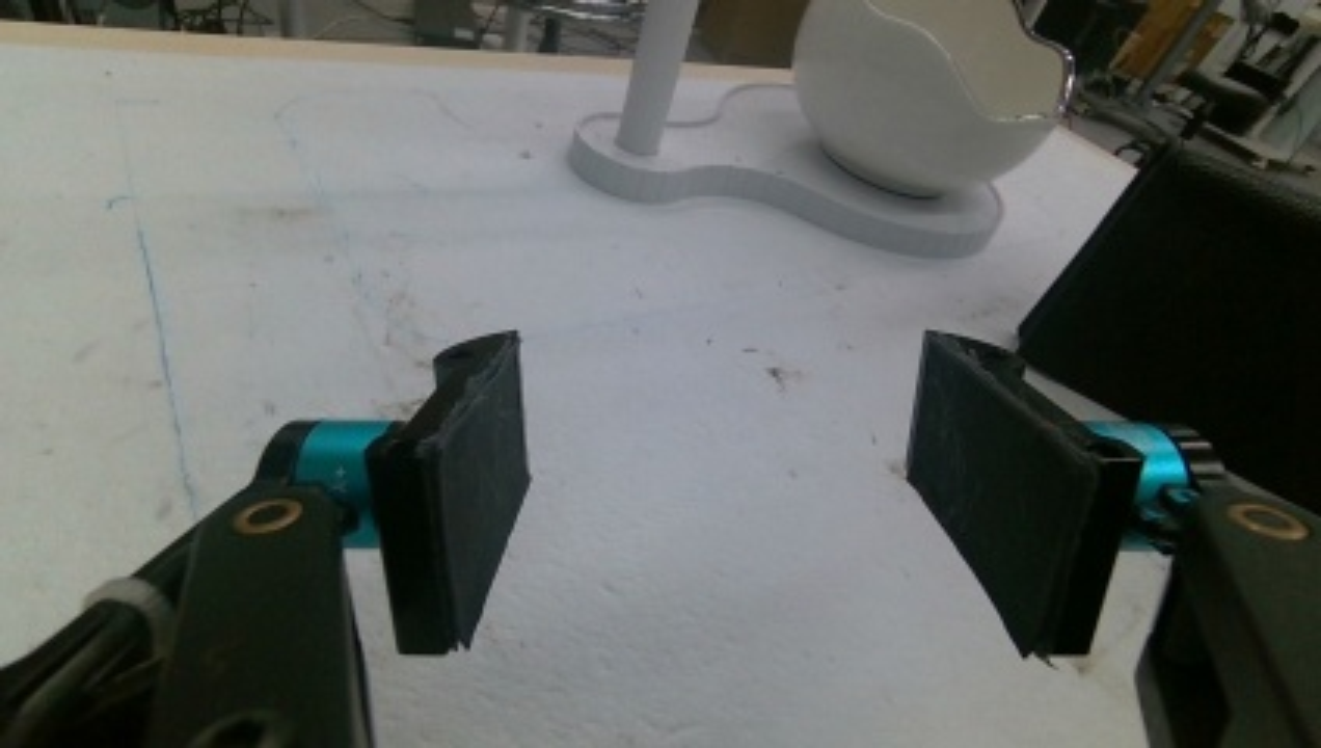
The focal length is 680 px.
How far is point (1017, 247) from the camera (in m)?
0.375
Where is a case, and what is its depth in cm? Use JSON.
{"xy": [1197, 294], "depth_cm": 24.1}
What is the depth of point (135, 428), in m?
0.158
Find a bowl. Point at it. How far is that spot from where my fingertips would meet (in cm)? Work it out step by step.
Where the fingertips would meet: pixel (718, 418), depth ~ 11.4 cm
Bowl: pixel (936, 95), depth ~ 29.1 cm
Ahead = object depth - fingertip depth = 29.1 - 11.4 = 17.7 cm
Right of the fingertips ~ 10.9 cm
Down from the fingertips ~ -12.8 cm
Total distance = sqrt(ahead**2 + right**2 + down**2) = sqrt(17.7**2 + 10.9**2 + (-12.8)**2) = 24.4 cm
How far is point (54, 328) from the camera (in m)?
0.173
